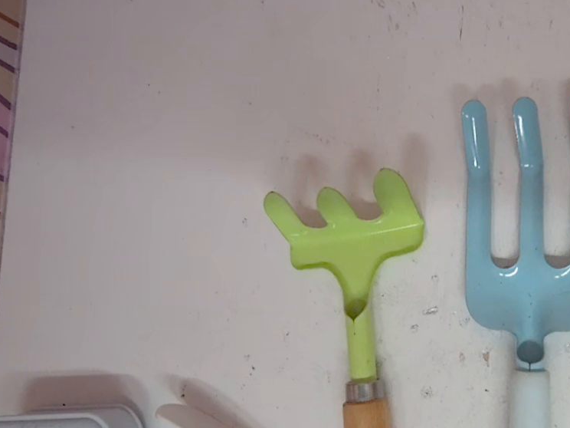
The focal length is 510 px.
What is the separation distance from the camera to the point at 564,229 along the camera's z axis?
220mm

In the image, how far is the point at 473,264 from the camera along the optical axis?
0.766 ft

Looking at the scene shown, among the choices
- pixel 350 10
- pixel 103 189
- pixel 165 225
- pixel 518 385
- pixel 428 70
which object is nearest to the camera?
pixel 518 385

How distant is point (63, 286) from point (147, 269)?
5.9 cm

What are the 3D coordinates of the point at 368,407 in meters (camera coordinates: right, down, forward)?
(0.039, 0.086, 0.235)

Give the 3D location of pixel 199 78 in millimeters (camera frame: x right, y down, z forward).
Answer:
(-42, -68, 326)

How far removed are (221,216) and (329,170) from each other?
0.067m

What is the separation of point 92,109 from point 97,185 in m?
0.042

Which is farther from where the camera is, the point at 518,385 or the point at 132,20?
the point at 132,20

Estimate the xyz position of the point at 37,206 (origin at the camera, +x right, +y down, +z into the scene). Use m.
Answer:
(-0.140, 0.000, 0.368)

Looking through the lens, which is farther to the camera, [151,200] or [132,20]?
[132,20]

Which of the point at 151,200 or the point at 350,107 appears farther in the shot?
the point at 151,200

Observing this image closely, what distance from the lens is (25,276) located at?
14.41 inches

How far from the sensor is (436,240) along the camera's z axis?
0.249 metres

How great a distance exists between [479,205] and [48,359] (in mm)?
270

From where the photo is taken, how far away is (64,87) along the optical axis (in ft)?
1.211

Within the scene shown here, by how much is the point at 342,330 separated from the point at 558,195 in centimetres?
12.6

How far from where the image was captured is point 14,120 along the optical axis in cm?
38.5

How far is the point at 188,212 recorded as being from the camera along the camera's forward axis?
0.319 m

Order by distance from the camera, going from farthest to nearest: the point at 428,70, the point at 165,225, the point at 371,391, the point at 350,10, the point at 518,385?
1. the point at 165,225
2. the point at 350,10
3. the point at 428,70
4. the point at 371,391
5. the point at 518,385

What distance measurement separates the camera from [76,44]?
0.369 metres

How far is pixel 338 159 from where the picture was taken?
0.280m

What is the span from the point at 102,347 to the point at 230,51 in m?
0.175
